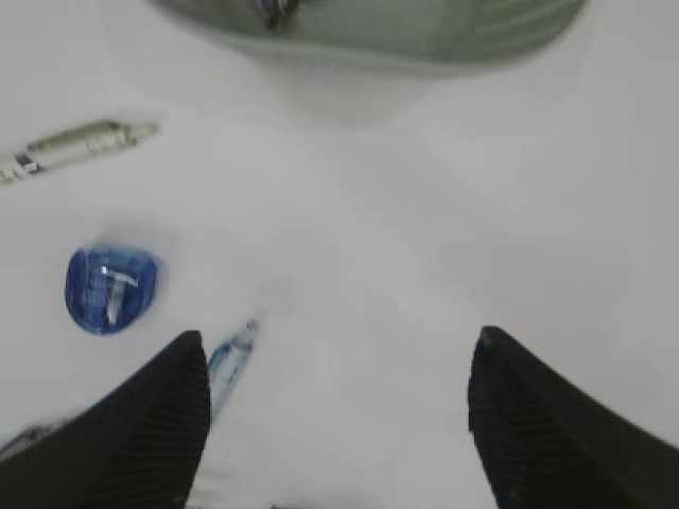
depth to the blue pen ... 25.7cm.
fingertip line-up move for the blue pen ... Left: 5.1cm; down: 8.8cm.
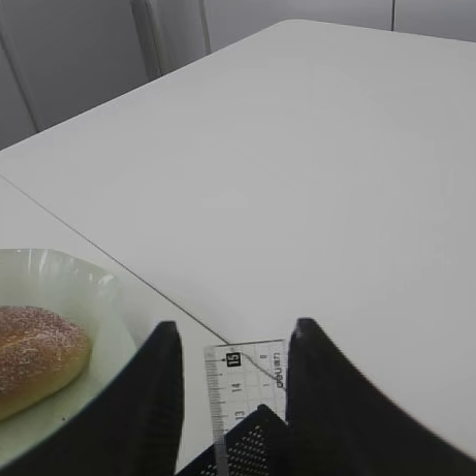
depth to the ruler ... 17.9cm.
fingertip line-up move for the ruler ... Right: 0.5cm; down: 4.7cm.
